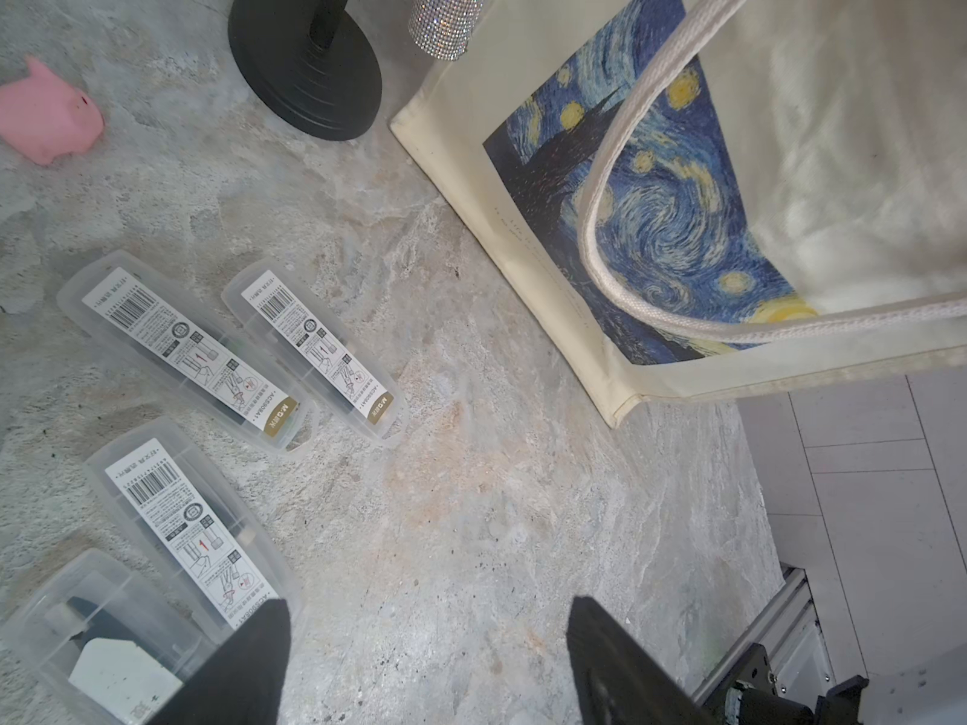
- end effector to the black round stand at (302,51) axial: 0.295 metres
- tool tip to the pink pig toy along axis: 0.167 metres
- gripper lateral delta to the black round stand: 0.093 metres to the left
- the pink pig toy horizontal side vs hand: Left
